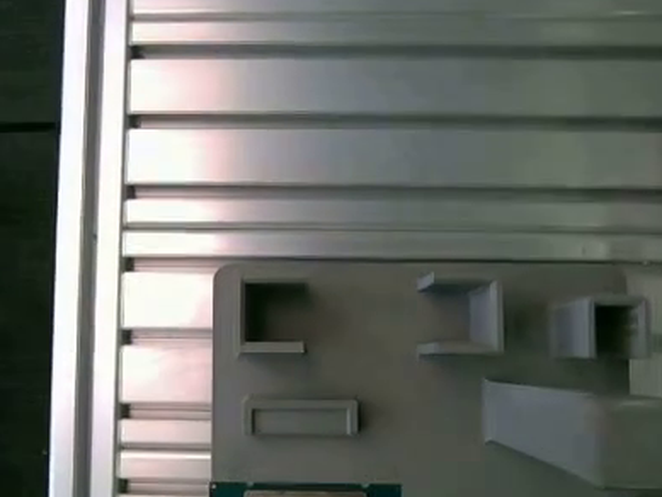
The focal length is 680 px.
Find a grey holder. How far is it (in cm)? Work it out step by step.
Pixel: (613, 441)
Edges: (575, 475), (584, 392)
Apparent span = √((584 − 575)² + (475 − 392)²) = 83 px
True span ≈ 2.8 cm
Distance from the camera = focal length × true span / apparent span = 680 × 2.8 / 83 = 22.9 cm
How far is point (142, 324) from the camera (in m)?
0.367
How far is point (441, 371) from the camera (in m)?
0.353
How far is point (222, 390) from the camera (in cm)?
35.6
